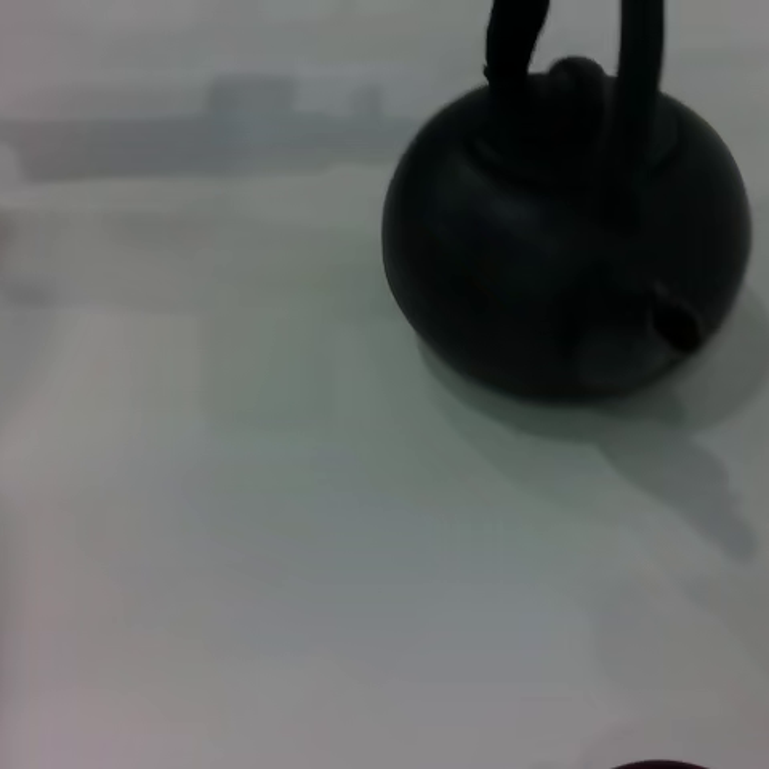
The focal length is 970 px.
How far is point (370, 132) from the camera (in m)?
0.477
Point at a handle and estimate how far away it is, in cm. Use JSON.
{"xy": [638, 64], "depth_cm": 27.1}
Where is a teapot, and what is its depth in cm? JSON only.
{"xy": [542, 273], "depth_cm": 29.4}
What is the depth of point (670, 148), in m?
0.304
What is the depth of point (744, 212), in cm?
32.7
